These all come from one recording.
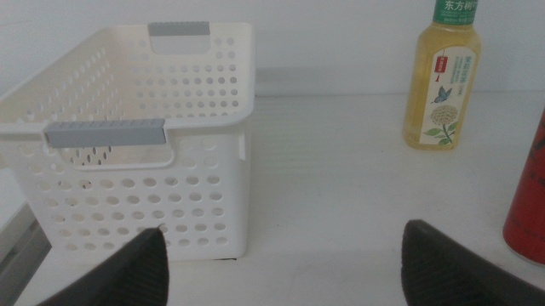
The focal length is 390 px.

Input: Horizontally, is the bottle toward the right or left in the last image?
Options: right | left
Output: right
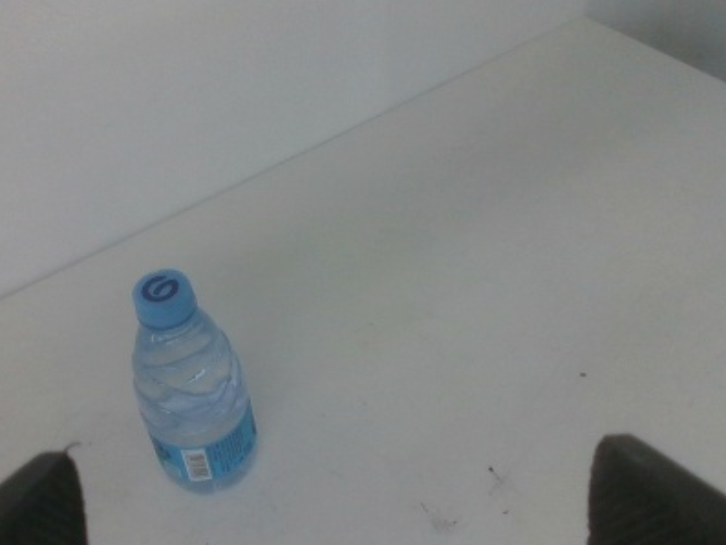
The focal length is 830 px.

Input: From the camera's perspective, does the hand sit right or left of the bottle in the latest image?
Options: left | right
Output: right
